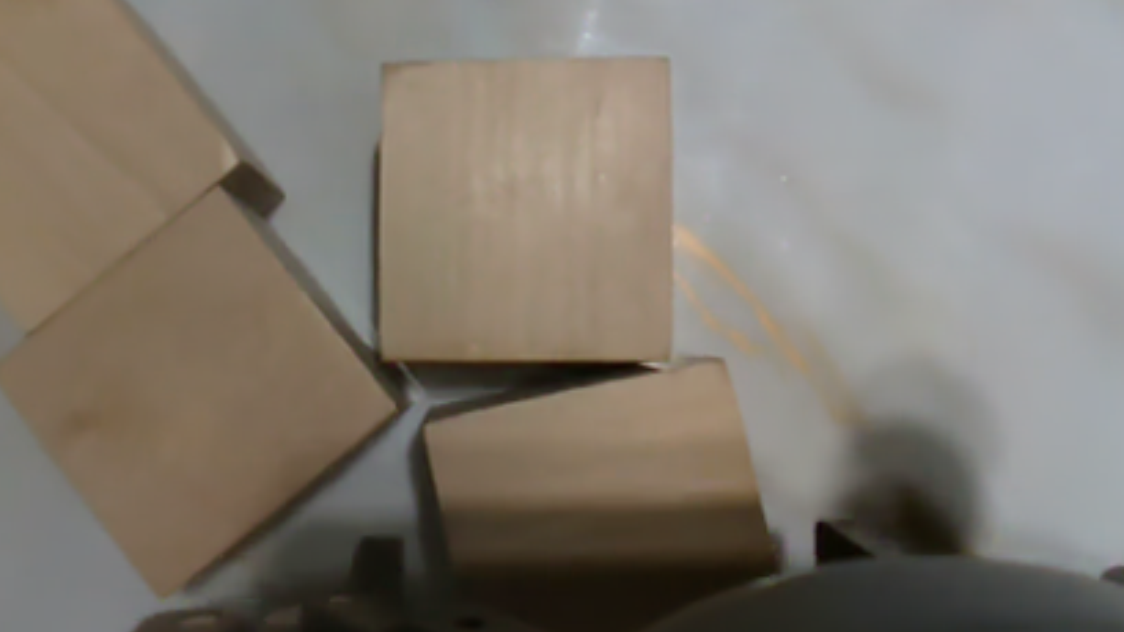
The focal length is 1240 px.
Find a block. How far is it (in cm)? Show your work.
Pixel: (523, 144)
Opposite edges: (526, 61), (526, 361)
Size in the image = 361 - 61 = 300 px
Actual size ~ 4.9 cm
Distance = focal length * actual size / size in the image = 1240 * 4.9 / 300 = 20.3 cm
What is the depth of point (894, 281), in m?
0.24
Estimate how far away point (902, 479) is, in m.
0.24
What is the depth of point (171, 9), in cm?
25.9
